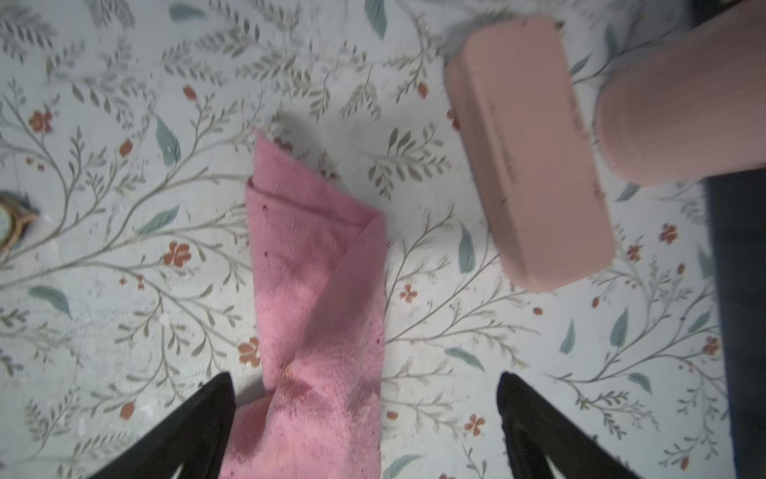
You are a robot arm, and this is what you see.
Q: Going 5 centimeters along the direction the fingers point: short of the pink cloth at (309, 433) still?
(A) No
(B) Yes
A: A
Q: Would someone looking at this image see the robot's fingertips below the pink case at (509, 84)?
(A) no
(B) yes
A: B
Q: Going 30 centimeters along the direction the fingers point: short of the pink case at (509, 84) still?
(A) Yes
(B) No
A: B
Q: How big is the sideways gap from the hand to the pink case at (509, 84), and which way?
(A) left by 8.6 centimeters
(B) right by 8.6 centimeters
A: B
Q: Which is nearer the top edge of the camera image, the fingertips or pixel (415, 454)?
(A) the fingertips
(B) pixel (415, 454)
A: A
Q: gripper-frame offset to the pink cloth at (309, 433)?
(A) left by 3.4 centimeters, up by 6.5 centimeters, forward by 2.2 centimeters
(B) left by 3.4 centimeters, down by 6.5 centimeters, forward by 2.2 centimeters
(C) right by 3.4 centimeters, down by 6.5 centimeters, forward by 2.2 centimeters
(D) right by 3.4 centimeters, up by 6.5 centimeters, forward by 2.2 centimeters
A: B
